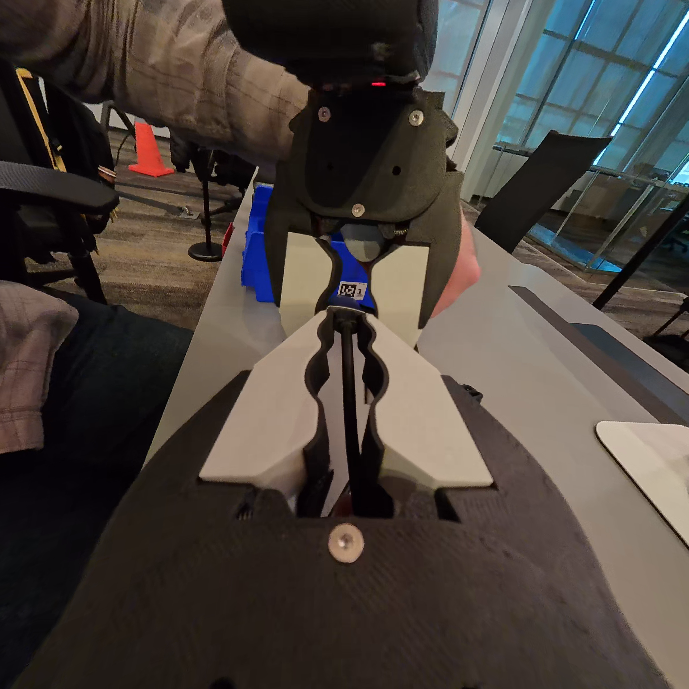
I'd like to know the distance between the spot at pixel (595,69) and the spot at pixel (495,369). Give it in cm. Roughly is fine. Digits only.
632

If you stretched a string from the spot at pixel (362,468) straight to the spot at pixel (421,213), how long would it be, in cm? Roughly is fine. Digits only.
11

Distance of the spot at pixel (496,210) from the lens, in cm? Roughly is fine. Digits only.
127

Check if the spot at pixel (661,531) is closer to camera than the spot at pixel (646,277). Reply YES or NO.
YES

